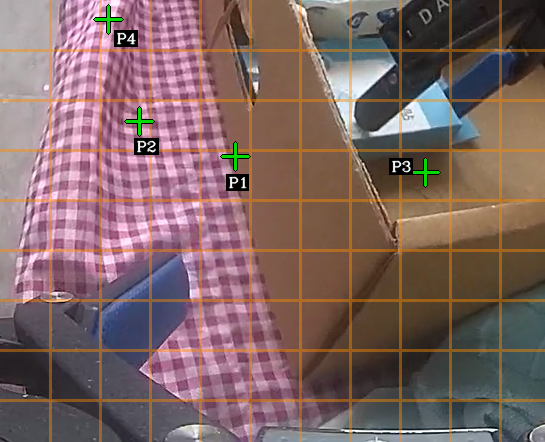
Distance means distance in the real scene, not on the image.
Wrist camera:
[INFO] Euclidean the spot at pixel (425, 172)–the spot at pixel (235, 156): 99 millimetres
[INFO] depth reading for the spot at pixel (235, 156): 280 millimetres
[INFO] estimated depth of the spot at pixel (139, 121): 292 millimetres
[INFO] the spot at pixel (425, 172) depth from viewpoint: 308 millimetres
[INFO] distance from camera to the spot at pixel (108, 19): 281 millimetres
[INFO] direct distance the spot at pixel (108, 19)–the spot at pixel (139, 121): 52 millimetres
